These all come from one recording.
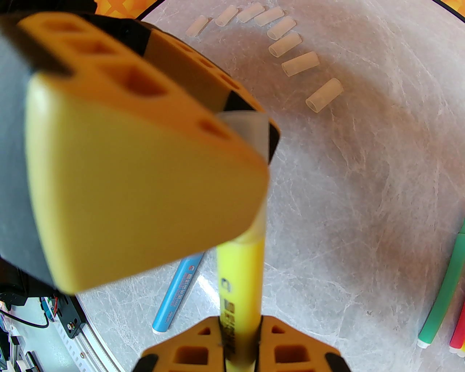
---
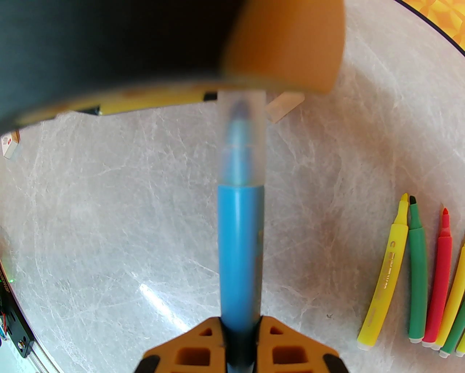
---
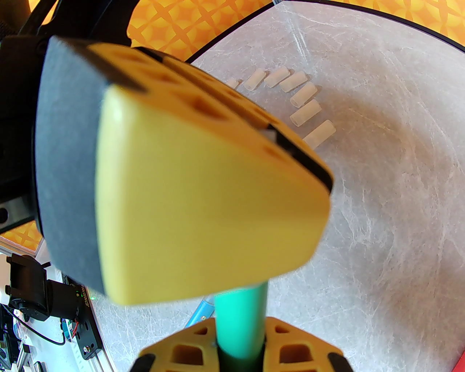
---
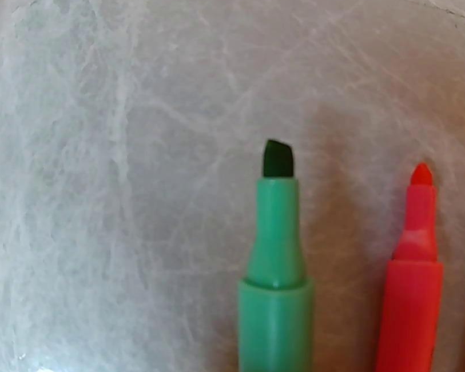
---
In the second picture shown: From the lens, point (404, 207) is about 15 centimetres away.
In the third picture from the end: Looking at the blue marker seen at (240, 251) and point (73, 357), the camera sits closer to the blue marker seen at (240, 251).
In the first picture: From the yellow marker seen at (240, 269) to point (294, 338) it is 3 centimetres.
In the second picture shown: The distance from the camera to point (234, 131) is 7 centimetres.
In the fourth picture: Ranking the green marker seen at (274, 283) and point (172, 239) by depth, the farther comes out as point (172, 239).
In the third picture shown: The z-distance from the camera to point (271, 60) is 33 centimetres.
